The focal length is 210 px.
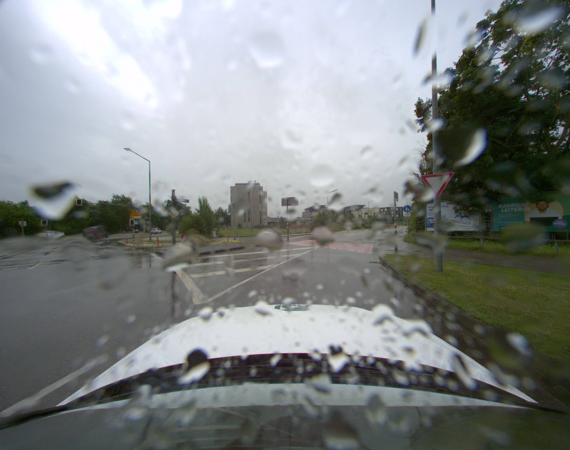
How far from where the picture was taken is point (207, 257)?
37.0ft

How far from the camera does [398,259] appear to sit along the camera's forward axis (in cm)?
916

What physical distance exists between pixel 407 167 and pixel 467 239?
470 inches

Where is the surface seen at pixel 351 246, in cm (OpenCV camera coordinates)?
(449, 162, 1527)

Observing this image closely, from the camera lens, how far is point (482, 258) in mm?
9242

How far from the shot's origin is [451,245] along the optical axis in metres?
12.9

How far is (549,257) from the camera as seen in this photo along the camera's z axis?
8.97 m

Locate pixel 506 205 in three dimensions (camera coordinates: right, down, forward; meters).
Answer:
(15.96, -1.29, 15.65)

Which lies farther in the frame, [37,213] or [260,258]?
[37,213]

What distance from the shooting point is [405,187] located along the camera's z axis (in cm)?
686

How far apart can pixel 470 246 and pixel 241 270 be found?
12.7 m

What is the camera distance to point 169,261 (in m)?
10.5

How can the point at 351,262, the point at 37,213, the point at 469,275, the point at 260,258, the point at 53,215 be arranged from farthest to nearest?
the point at 53,215 → the point at 37,213 → the point at 260,258 → the point at 351,262 → the point at 469,275

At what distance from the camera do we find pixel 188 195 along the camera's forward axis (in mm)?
13400

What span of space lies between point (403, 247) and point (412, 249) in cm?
69

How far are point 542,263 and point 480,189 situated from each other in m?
8.85

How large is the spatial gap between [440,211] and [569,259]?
10729 mm

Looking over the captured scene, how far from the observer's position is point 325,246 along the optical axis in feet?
50.6

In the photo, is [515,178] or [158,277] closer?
[158,277]

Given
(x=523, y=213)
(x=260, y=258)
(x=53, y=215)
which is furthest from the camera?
(x=53, y=215)

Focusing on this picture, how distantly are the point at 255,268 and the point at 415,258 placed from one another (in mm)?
7056

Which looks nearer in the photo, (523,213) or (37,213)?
(523,213)

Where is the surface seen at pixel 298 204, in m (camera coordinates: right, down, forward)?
(0.88, -1.84, 20.48)
